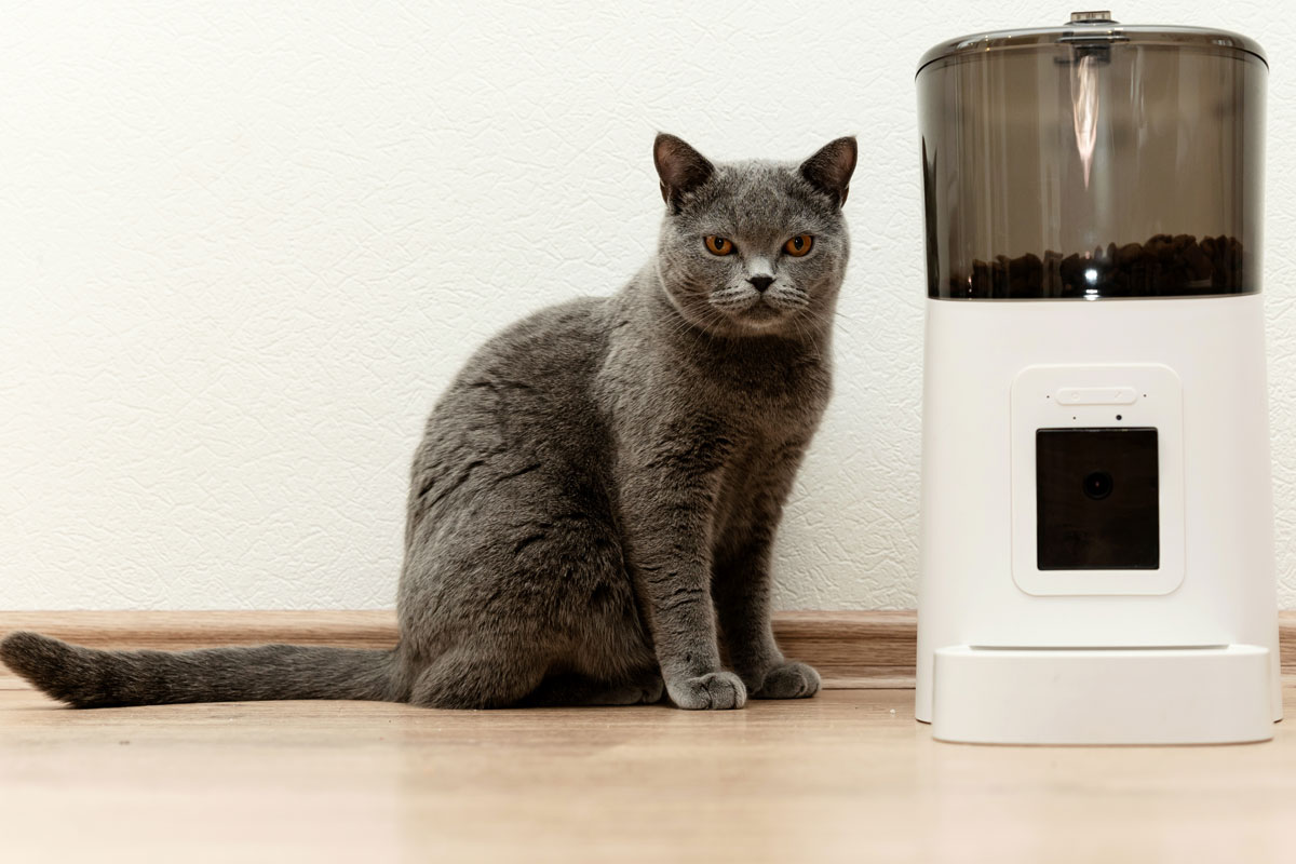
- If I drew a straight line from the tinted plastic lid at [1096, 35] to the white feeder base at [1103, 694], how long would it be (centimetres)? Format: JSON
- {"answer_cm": 35.2}
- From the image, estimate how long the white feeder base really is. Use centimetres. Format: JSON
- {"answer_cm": 17.4}
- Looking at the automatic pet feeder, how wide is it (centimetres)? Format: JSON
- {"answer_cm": 18.2}
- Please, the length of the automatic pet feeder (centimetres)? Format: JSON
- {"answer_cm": 39.1}
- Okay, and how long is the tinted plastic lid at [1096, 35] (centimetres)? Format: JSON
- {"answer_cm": 18.0}
